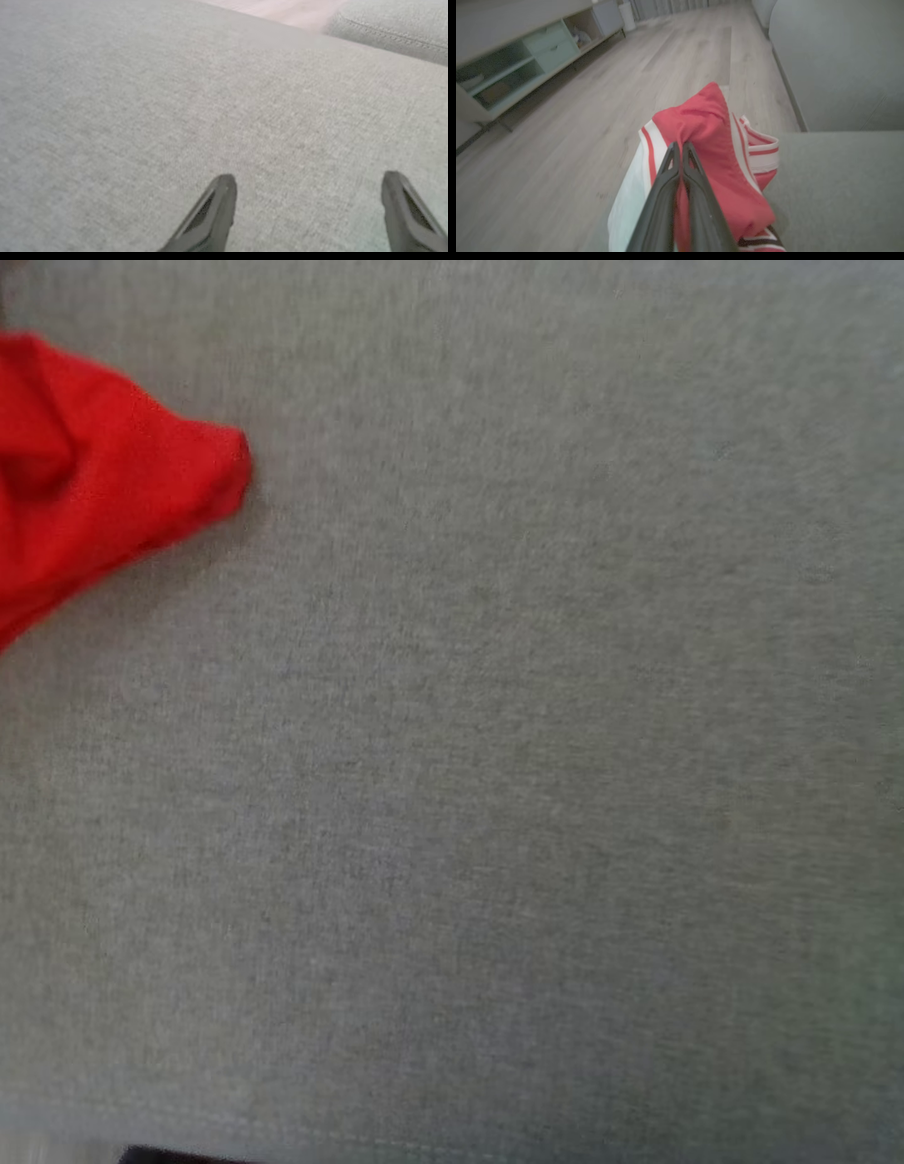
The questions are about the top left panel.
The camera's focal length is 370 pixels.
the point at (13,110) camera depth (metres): 0.176
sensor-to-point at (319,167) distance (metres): 0.133
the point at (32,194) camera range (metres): 0.131
